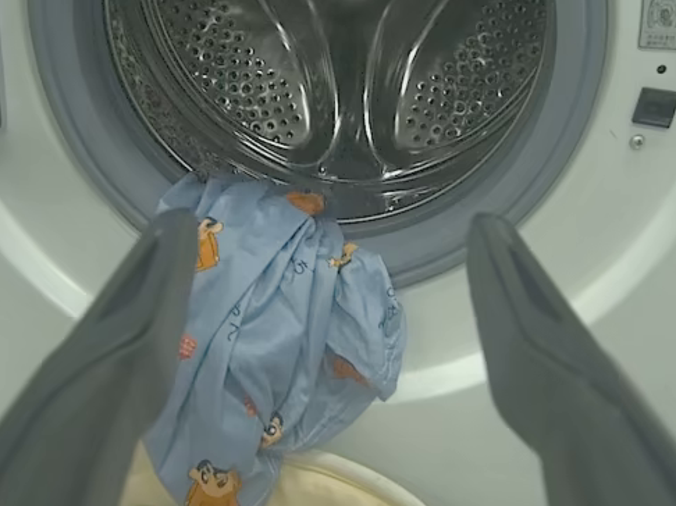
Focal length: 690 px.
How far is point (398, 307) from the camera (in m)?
0.441
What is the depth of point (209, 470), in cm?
41.4
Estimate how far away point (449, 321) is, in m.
0.457
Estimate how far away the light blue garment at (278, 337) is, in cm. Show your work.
Real size ≈ 19.1 cm
Endpoints: (268, 495), (287, 199)
Apparent size = sqrt((287 - 268)^2 + (495 - 199)^2) = 297 px
Distance from the camera = focal length * real size / apparent size = 690 * 19.1 / 297 = 44.4 cm
